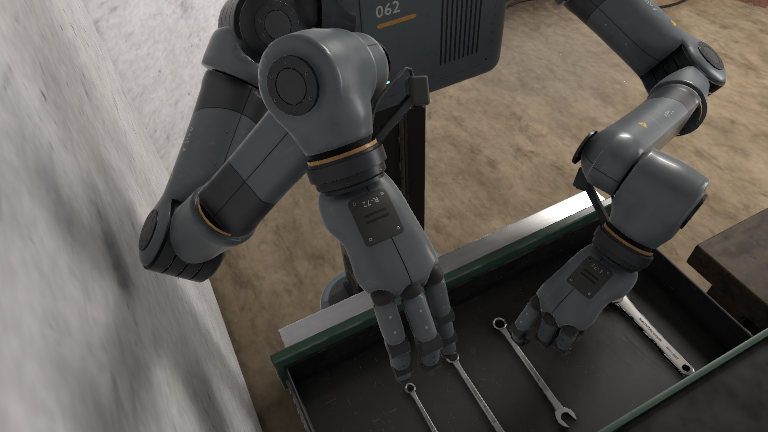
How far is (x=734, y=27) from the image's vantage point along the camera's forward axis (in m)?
2.905

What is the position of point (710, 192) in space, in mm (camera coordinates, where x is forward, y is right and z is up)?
(2138, 1306, 94)

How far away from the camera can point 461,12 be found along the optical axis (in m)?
0.758

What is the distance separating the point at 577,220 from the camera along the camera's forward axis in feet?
2.901

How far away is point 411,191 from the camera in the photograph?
1.294m

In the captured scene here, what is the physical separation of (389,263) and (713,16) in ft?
11.040

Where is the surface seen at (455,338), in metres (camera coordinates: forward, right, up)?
(0.466, 0.062, -0.107)

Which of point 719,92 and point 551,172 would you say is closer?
point 551,172

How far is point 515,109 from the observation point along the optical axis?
254.1 cm

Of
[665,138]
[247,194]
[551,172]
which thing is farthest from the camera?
[551,172]

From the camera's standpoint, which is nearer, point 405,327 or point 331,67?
point 331,67

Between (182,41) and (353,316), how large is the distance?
170.5 centimetres

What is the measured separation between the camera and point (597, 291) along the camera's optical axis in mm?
585

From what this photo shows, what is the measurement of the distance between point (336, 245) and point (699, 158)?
1575 millimetres

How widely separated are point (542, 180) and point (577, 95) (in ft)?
2.060

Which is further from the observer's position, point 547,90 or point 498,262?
point 547,90

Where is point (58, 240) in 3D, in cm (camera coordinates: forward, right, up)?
(48.4, -29.4, -2.2)

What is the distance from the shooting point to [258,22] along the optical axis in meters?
0.636

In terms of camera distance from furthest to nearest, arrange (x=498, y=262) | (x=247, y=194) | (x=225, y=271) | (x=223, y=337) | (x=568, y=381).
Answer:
(x=225, y=271) → (x=223, y=337) → (x=498, y=262) → (x=568, y=381) → (x=247, y=194)

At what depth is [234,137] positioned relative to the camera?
655mm

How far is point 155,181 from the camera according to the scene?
153.5 centimetres

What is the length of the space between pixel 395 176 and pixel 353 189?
2.690 ft

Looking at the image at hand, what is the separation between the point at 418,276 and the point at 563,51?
2.748 meters
